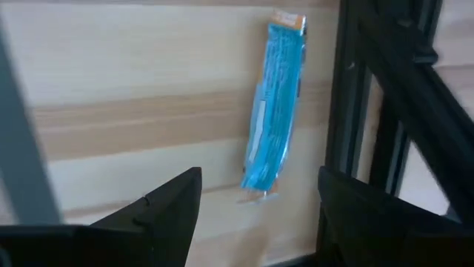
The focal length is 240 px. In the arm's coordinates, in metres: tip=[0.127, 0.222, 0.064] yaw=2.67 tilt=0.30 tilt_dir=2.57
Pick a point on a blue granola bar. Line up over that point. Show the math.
Blue granola bar: at (275, 104)
Going straight down, the gripper lands at: (220, 121)
Error right in the image ≈ 0.035 m
Error up in the image ≈ 0.015 m
Image right, in the arm's axes = (cos(yaw), sin(yaw)) = (cos(2.67), sin(2.67)) = (-0.891, 0.454)
Image up, in the arm's axes = (-sin(yaw), cos(yaw)) = (-0.454, -0.891)
Move = error right × image right + error up × image up = 0.035 × (-0.891, 0.454) + 0.015 × (-0.454, -0.891) = (-0.038, 0.003) m
New position = tip + move = (0.127, 0.222) + (-0.038, 0.003) = (0.089, 0.225) m
Distance to move = √((-0.038)² + 0.003²) = 0.038 m
Lined up before the move (within 0.02 m)? 0.038 ≥ 0.02, so no
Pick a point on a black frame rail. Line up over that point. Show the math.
Black frame rail: at (348, 111)
Going straight down, the gripper lands at: (220, 121)
Error right in the image ≈ 0.101 m
Error up in the image ≈ 0.003 m
Image right, in the arm's axes = (cos(yaw), sin(yaw)) = (cos(2.67), sin(2.67)) = (-0.891, 0.454)
Image up, in the arm's axes = (-sin(yaw), cos(yaw)) = (-0.454, -0.891)
Move = error right × image right + error up × image up = 0.101 × (-0.891, 0.454) + 0.003 × (-0.454, -0.891) = (-0.091, 0.043) m
New position = tip + move = (0.127, 0.222) + (-0.091, 0.043) = (0.036, 0.265) m
Distance to move = √((-0.091)² + 0.043²) = 0.101 m
Lined up before the move (within 0.02 m)? 0.101 ≥ 0.02, so no
